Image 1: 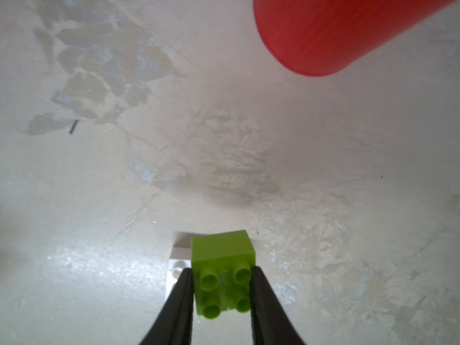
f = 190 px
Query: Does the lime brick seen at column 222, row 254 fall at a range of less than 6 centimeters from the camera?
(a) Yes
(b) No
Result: b
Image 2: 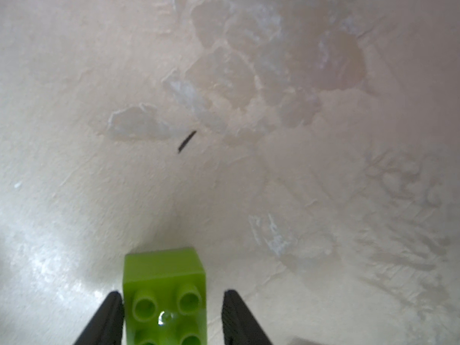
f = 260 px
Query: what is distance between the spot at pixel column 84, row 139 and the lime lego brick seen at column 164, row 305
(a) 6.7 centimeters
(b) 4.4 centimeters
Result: a
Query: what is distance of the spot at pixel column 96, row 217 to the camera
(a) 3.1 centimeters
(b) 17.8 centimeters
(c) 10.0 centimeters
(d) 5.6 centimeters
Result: c
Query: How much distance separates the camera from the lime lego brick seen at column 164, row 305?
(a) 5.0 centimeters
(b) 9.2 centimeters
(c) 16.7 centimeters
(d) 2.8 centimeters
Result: b
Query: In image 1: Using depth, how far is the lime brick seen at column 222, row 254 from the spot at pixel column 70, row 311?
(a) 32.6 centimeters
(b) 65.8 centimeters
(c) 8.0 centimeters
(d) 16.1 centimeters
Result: d
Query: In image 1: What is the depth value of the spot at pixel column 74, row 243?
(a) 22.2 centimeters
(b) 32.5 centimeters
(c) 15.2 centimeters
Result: c
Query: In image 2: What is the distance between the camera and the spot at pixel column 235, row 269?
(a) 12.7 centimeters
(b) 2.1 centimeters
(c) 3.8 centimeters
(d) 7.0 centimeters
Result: a
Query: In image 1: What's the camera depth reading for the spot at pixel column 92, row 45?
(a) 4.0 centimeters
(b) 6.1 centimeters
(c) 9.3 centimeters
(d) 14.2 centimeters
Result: d
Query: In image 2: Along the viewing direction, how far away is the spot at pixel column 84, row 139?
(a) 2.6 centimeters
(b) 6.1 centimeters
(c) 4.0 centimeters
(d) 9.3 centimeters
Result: d
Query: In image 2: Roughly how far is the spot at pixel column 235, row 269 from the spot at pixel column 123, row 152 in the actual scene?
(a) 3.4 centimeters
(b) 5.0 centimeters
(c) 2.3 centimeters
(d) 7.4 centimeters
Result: d
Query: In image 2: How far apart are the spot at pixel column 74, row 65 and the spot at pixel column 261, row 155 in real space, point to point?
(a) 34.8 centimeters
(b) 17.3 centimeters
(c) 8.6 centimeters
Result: c
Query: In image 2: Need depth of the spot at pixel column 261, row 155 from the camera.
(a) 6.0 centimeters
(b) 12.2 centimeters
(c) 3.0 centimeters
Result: b
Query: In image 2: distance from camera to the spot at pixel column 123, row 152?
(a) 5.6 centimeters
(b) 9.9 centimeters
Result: b
